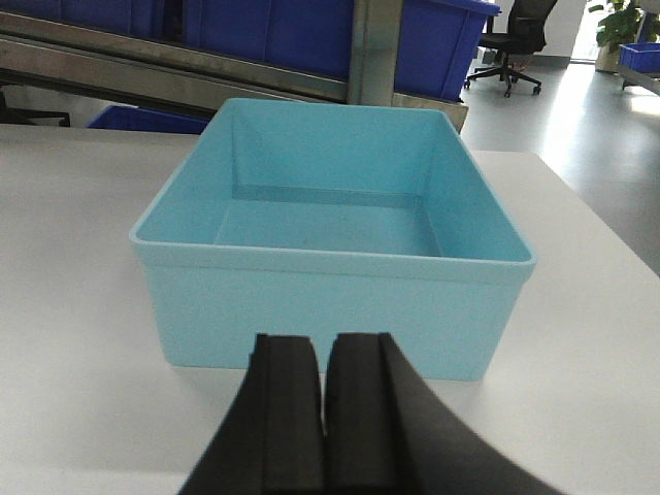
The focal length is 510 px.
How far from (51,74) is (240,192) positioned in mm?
377

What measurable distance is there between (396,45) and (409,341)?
44.8 centimetres

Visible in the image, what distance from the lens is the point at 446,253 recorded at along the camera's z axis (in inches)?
18.86

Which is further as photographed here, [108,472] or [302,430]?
[108,472]

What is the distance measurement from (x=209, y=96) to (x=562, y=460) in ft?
2.100

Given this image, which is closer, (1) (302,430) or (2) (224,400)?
(1) (302,430)

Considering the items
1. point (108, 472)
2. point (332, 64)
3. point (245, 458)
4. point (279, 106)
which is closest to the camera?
point (245, 458)

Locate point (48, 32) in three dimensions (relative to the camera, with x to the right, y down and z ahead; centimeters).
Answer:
(-39.0, -27.6, 71.5)

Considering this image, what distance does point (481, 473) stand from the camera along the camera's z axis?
0.067m

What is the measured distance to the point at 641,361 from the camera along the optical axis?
15.19 inches

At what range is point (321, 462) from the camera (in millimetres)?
75

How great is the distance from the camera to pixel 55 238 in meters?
0.486

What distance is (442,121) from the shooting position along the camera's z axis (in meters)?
0.549

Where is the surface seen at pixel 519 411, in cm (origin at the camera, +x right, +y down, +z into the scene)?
(12.6, 12.1, 33.9)

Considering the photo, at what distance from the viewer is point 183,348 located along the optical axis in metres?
0.343

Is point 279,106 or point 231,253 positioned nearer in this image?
point 231,253

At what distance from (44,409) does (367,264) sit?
218 mm

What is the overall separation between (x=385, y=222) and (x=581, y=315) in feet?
0.674

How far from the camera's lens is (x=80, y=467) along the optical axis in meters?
0.283

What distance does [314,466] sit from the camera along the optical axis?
74mm

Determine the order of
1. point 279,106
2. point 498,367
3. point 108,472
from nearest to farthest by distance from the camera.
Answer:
point 108,472 → point 498,367 → point 279,106

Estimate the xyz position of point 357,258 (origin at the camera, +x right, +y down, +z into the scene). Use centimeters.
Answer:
(1.7, 1.7, 30.2)

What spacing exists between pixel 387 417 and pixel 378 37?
0.637 metres
